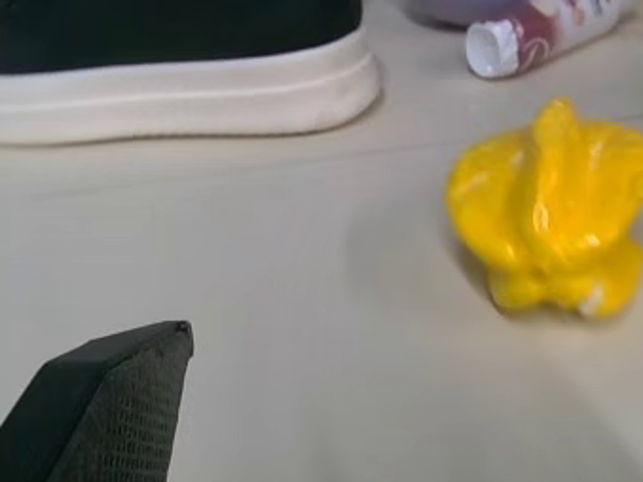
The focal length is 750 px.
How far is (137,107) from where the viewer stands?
1.306 ft

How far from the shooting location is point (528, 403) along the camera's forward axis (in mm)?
208

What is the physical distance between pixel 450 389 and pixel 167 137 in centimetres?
24.3

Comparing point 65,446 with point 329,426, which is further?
point 329,426

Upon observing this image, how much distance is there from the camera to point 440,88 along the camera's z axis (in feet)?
1.41

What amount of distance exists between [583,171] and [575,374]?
0.205 ft

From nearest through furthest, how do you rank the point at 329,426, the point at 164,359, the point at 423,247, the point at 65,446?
1. the point at 65,446
2. the point at 164,359
3. the point at 329,426
4. the point at 423,247

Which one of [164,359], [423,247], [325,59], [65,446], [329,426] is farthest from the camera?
[325,59]

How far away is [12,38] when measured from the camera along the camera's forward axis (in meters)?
0.41

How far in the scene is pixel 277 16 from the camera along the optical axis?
1.221 feet

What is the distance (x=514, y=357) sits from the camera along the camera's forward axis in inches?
8.90

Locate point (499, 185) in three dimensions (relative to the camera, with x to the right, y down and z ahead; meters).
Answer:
(0.056, -0.018, 0.235)

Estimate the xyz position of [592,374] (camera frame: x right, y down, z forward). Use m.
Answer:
(0.080, 0.040, 0.215)

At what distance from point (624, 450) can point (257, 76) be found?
0.26m

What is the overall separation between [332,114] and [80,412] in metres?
0.33

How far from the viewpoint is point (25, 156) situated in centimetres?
39.5

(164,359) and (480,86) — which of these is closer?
(164,359)

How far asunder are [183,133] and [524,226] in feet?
0.75

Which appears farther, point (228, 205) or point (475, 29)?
point (475, 29)

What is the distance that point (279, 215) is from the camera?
32.0 centimetres

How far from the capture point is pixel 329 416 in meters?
0.21

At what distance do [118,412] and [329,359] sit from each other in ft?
0.52

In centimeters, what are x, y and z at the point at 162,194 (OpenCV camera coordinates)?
(-7.2, -2.1, 34.7)
